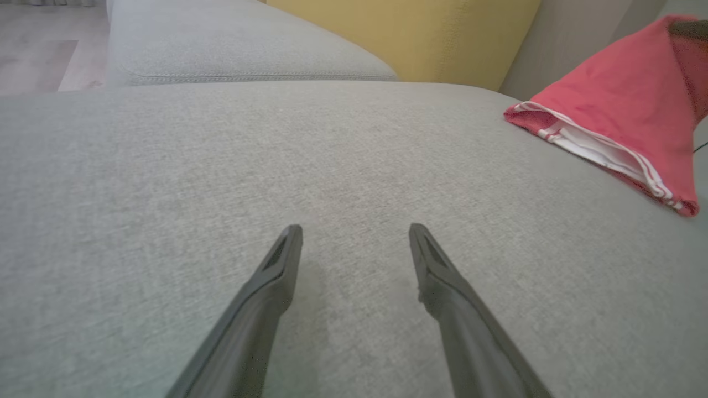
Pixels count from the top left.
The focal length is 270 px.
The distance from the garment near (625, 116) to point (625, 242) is 16.0 cm.
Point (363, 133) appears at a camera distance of 20.2 cm.
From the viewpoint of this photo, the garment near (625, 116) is 25.3 cm away.
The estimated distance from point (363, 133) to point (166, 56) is 38.6 cm.
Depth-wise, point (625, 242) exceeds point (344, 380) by 9.4 cm.
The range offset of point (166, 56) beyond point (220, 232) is 28.0 cm.
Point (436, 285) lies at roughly 7.7 cm from the camera.
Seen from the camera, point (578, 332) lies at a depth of 11.6 cm.
